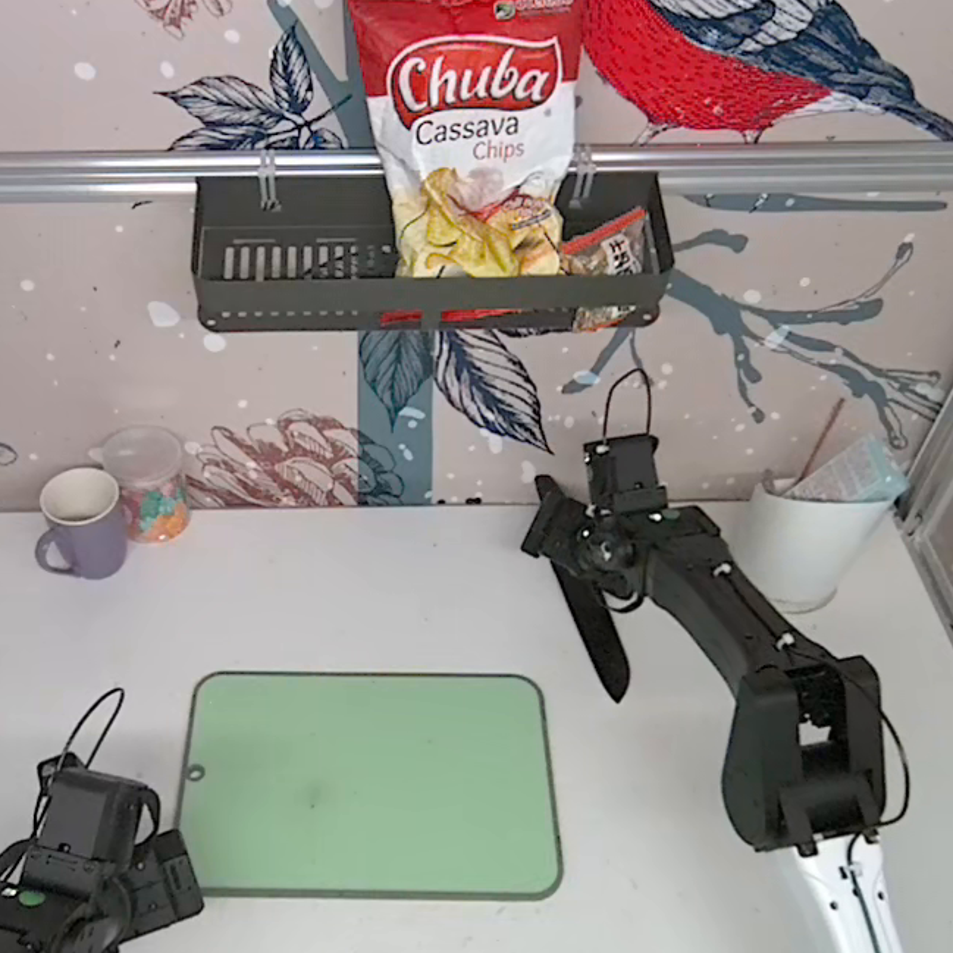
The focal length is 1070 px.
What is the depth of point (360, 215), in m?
0.904
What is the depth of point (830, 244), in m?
1.054
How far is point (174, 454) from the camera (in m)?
1.167
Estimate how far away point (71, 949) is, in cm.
62.4
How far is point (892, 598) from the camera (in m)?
1.148
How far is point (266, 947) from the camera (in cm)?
90.4
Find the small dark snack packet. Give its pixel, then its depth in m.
(623, 247), 0.870 m
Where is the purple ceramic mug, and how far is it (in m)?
(82, 505), 1.136 m
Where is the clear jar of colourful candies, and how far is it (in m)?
(147, 470), 1.151 m
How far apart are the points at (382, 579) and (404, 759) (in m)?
0.286
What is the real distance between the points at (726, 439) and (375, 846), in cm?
63.9
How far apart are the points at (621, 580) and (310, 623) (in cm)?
34.7
